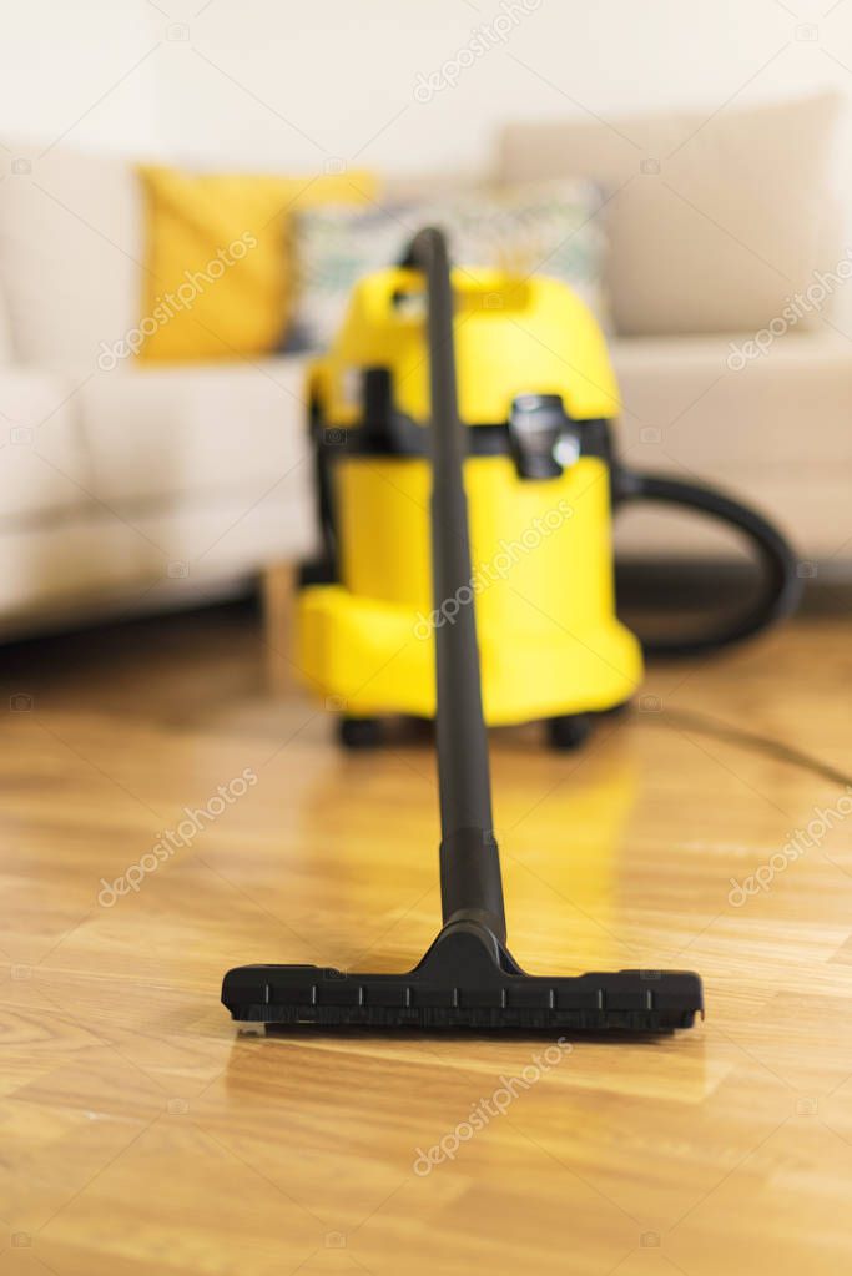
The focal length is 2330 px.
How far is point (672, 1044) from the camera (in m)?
1.696
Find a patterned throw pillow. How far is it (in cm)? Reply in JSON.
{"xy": [472, 232], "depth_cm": 321.8}
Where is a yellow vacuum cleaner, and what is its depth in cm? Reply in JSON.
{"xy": [508, 503], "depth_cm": 227.1}
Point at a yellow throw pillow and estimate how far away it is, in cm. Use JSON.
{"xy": [223, 258], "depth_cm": 324.5}
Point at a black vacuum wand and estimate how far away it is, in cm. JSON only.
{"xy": [464, 822], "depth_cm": 178.3}
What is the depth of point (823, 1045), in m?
1.687
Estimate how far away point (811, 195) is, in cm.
317.9
